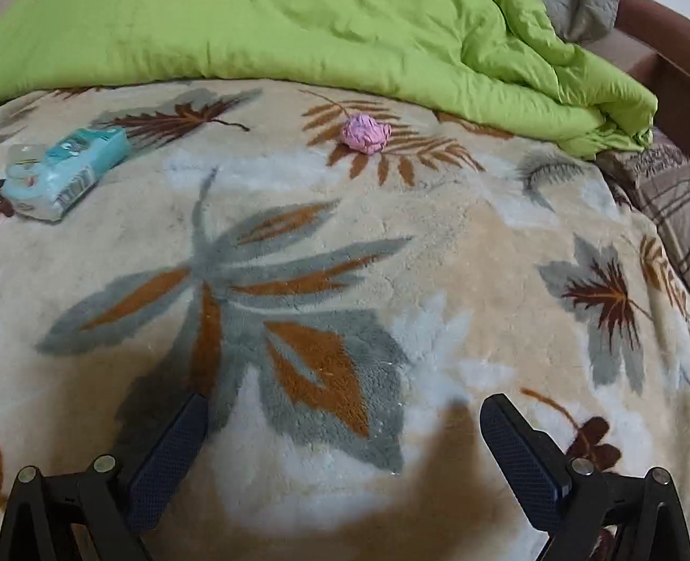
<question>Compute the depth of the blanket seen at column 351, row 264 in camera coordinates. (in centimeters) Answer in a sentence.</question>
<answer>The camera is separated from the blanket seen at column 351, row 264 by 14.6 cm.</answer>
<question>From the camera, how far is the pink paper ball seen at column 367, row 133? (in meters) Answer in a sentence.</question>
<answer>The camera sees the pink paper ball seen at column 367, row 133 at a depth of 0.205 m.</answer>
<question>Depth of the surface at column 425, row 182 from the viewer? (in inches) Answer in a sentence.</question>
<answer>In camera coordinates, the surface at column 425, row 182 has a depth of 7.7 in.</answer>
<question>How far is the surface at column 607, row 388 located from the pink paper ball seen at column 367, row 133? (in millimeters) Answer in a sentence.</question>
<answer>The distance from the surface at column 607, row 388 to the pink paper ball seen at column 367, row 133 is 218 mm.</answer>
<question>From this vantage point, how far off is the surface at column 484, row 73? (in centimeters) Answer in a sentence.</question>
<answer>The z-distance from the camera to the surface at column 484, row 73 is 36.4 cm.</answer>
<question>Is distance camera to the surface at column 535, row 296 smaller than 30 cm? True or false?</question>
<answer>true</answer>
